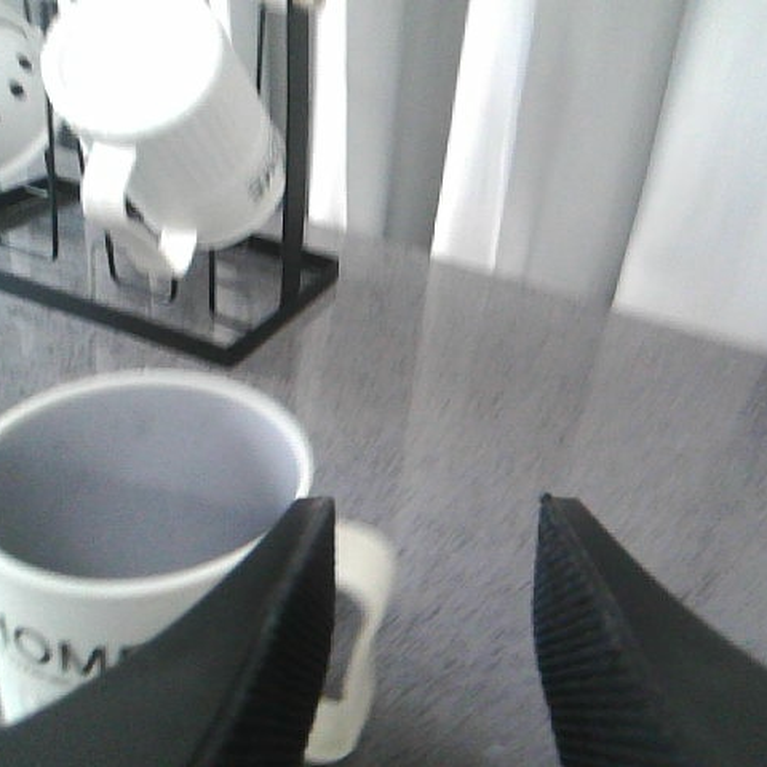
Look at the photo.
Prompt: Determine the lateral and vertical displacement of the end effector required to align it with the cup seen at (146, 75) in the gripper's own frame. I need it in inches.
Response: It's 4.9 in to the left and 2.7 in up.

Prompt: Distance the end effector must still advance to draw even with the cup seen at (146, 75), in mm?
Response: That'd be 248 mm.

